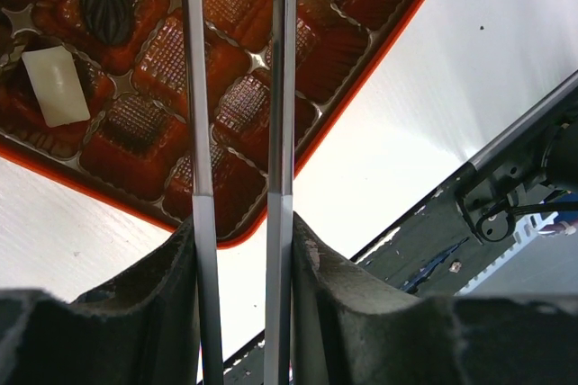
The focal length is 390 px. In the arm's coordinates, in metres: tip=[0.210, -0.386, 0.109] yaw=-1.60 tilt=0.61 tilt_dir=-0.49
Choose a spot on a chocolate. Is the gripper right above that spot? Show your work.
Chocolate: pixel (104, 2)
Spot straight below the gripper: (244, 218)
Gap right in the picture: about -0.044 m
Gap up in the picture: about 0.080 m
Picture right, in the arm's axes = (cos(yaw), sin(yaw)) = (cos(-1.60), sin(-1.60)) = (-0.029, -1.000)
Picture up, in the arm's axes = (-sin(yaw), cos(yaw)) = (1.000, -0.029)
Move = gap right * picture right + gap up * picture up = -0.044 * (-0.029, -1.000) + 0.080 * (1.000, -0.029) = (0.081, 0.042) m
Target = tip + move = (0.210, -0.386) + (0.081, 0.042) = (0.291, -0.344) m
Distance to move = sqrt(0.081^2 + 0.042^2) = 0.091 m
Lined up (within 0.02 m)? 0.091 >= 0.02, so no
